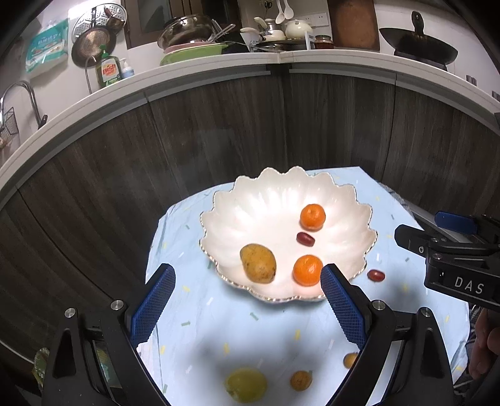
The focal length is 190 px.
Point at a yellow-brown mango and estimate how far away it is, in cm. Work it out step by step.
Position in the image: (258, 263)
Opposite edges: (243, 268), (275, 259)
Size in pixels = √((275 - 243)² + (268 - 259)²) = 33 px
Actual size ≈ 4.7 cm
Distance = focal length · actual size / size in pixels = 190 · 4.7 / 33 = 27.1 cm
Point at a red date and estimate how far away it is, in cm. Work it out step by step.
Position in the image: (305, 239)
Opposite edges: (296, 235), (314, 244)
Size in pixels = √((314 - 296)² + (244 - 235)²) = 20 px
Actual size ≈ 3.4 cm
Distance = focal length · actual size / size in pixels = 190 · 3.4 / 20 = 32.3 cm
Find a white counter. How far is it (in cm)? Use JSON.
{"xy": [187, 72], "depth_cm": 34.3}
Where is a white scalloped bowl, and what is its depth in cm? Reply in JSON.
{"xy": [269, 200], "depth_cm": 39.3}
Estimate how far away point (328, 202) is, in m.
0.355
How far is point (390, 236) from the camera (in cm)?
29.4
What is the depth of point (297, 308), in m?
0.241
